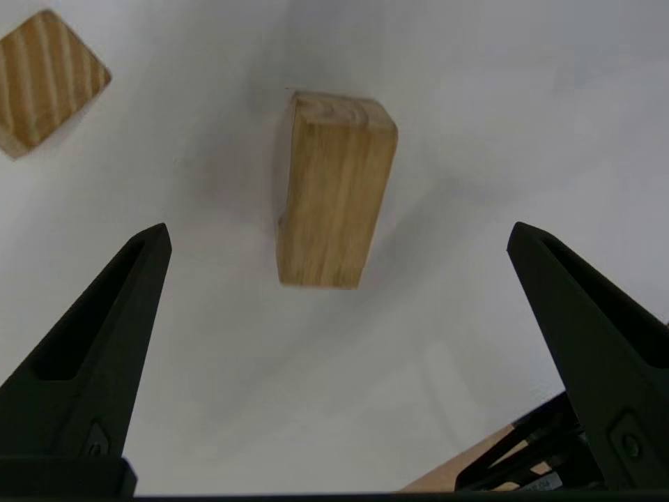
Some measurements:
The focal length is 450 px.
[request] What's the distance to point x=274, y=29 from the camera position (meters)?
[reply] 0.138
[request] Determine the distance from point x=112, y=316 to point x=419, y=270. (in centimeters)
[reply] 14.3
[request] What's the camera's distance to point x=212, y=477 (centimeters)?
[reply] 28.5
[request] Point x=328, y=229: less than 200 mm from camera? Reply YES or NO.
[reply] YES
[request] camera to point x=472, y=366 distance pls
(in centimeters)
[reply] 24.7
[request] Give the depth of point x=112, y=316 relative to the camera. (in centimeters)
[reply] 8.4
